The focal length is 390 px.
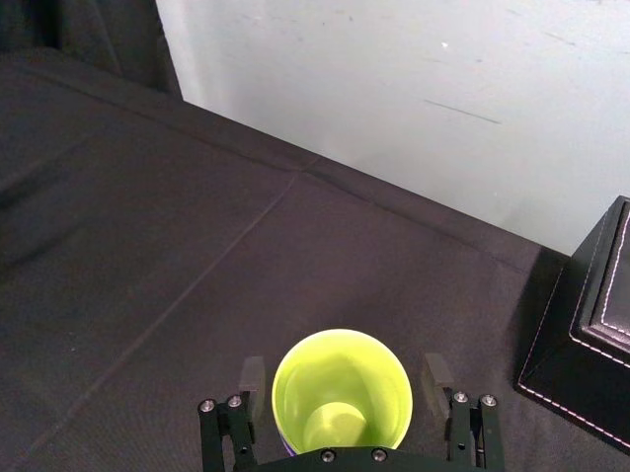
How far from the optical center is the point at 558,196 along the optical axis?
0.591m

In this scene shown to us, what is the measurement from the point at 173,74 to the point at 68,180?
15.14 inches

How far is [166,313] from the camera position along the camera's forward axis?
32.4cm

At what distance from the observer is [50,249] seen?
372mm

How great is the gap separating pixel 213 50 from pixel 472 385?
32.35 inches

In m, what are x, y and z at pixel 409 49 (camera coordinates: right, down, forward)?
(0.142, -0.281, 0.587)

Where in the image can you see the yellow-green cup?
(341, 389)

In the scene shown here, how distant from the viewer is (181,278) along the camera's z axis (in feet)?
1.141

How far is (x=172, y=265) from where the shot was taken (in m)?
0.358

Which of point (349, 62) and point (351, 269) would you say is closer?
point (351, 269)

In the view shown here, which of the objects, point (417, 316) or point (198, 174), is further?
point (198, 174)

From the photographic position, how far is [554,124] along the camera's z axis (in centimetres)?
53.1

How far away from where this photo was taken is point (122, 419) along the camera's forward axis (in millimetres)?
269

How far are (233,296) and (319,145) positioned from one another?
0.559 m

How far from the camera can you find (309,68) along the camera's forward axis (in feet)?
2.360

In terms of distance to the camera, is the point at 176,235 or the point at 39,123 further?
the point at 39,123

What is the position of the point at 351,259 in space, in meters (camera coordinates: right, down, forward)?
(0.033, 0.021, 0.358)

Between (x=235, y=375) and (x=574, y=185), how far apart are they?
55.2cm
